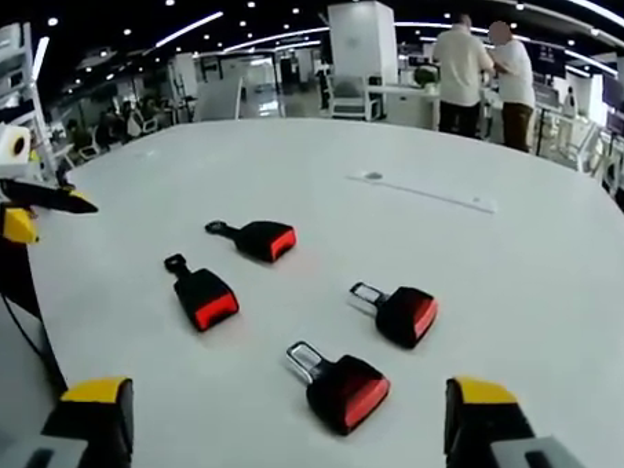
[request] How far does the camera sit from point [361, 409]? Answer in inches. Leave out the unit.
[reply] 6.9
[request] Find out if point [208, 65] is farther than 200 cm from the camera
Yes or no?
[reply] Yes
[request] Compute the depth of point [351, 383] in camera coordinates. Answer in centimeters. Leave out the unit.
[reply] 18.6
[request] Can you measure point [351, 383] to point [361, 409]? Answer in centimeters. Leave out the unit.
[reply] 2.1
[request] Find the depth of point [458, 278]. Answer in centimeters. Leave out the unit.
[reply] 31.1
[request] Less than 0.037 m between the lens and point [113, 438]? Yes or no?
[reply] No
